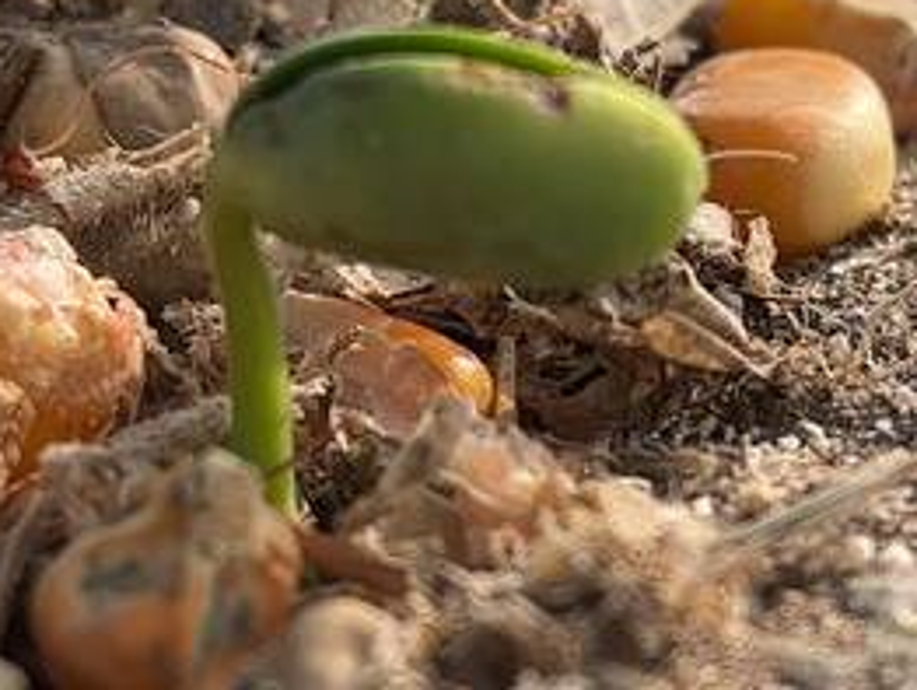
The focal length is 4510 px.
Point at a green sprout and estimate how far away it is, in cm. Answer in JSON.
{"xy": [432, 183], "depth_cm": 16.0}
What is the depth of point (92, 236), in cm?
19.4
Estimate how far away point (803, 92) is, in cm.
20.5
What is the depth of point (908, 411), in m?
0.189
